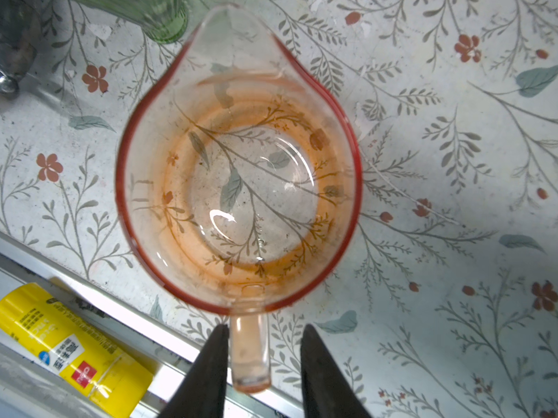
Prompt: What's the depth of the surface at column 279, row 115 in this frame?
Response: In camera coordinates, the surface at column 279, row 115 has a depth of 0.154 meters.

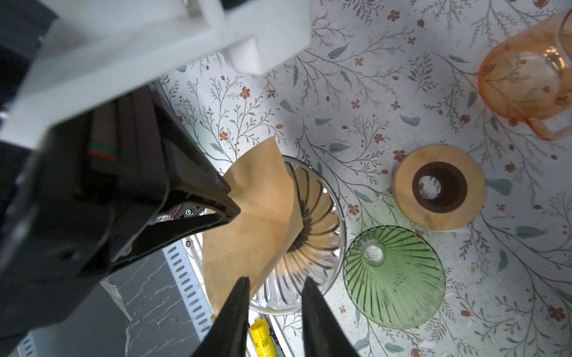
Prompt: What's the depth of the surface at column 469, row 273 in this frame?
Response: In camera coordinates, the surface at column 469, row 273 has a depth of 0.258 meters.

